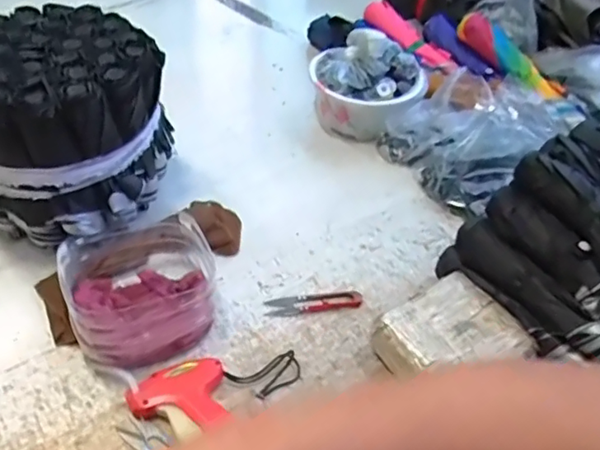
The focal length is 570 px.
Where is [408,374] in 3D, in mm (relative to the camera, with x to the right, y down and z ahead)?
(113, 156, 593)

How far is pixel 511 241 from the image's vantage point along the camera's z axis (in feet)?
2.12

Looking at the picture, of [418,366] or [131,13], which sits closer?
[418,366]

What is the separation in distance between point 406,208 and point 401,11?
0.59m

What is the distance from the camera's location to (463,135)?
874mm

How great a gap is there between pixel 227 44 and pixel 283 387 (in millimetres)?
815

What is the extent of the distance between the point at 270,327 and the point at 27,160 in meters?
0.33

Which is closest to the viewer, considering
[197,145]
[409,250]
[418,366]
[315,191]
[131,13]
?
[418,366]

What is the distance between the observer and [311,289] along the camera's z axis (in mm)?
710

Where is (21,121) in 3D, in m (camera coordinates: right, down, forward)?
(-0.291, -0.108, 0.587)

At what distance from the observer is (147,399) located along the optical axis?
568mm

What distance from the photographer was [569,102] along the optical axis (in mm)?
923

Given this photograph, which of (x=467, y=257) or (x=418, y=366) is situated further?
(x=467, y=257)

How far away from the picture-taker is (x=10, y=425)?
565 millimetres

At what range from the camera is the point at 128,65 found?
2.091 feet

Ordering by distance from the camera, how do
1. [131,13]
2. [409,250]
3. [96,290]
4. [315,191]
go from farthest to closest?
[131,13] > [315,191] > [409,250] > [96,290]

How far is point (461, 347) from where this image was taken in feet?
1.97

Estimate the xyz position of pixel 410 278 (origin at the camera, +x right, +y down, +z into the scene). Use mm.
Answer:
(143, 69, 733)

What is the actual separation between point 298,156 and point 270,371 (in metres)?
0.40

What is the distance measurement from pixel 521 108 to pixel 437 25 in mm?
329

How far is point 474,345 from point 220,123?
2.005 ft

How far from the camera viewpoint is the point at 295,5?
62.05 inches

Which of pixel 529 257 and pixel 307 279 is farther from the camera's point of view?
pixel 307 279
